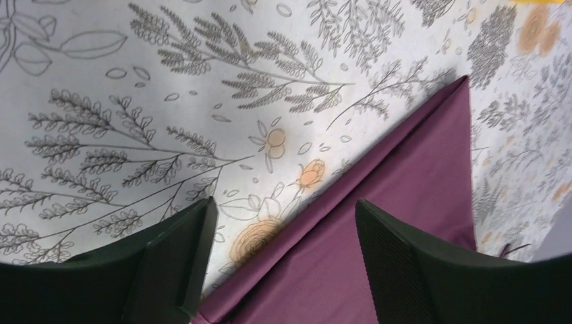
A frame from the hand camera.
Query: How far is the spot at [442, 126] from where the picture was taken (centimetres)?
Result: 21.8 centimetres
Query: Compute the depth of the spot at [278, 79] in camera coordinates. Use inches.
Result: 5.5 inches
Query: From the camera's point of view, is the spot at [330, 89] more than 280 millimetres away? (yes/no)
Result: no
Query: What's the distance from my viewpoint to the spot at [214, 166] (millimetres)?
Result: 142 millimetres
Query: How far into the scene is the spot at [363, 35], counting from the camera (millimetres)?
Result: 154 millimetres
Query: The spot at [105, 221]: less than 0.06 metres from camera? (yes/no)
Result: no
